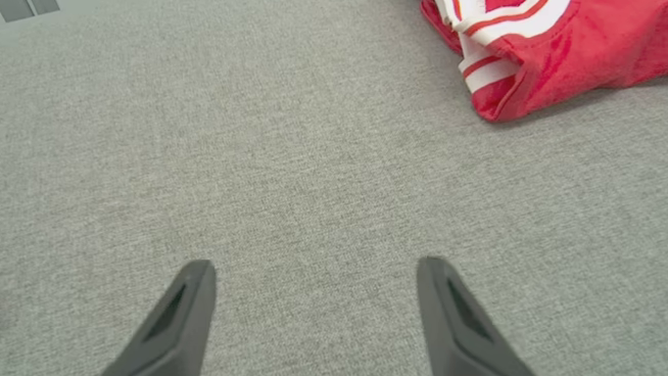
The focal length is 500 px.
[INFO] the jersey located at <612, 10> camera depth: 25.6 cm
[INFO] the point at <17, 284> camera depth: 18.2 cm
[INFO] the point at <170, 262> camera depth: 18.9 cm
